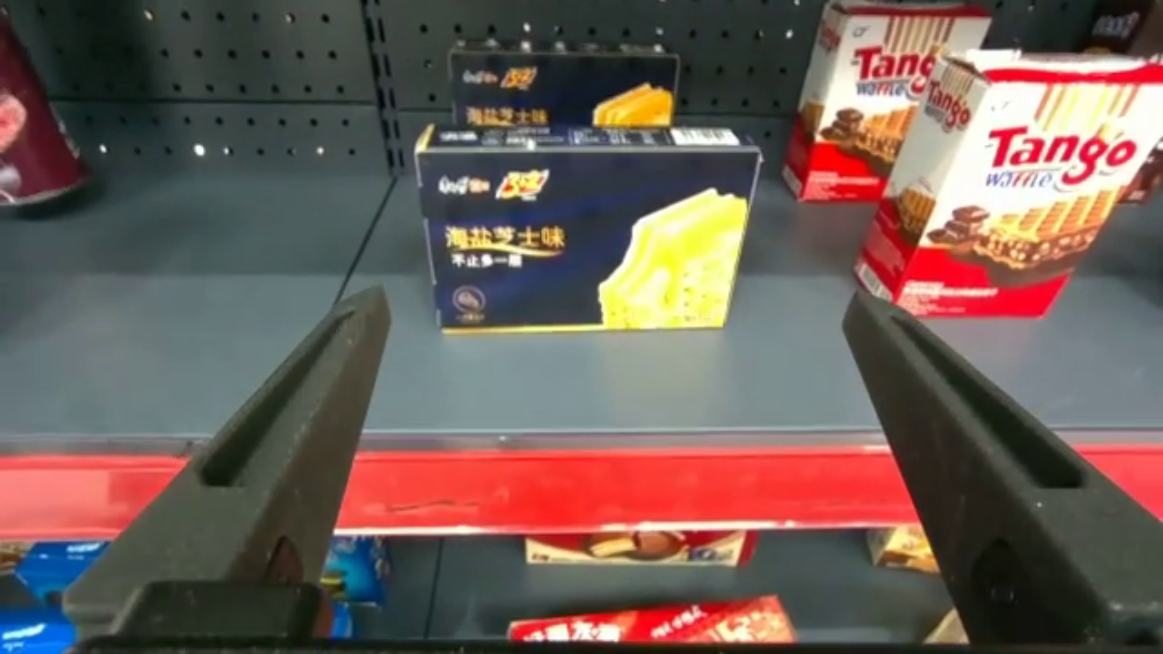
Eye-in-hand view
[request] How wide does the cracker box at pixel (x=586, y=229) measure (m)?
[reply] roughly 0.105 m
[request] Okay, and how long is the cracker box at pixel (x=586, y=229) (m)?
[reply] roughly 0.156 m
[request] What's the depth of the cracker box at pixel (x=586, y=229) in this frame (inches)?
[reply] roughly 11.3 in
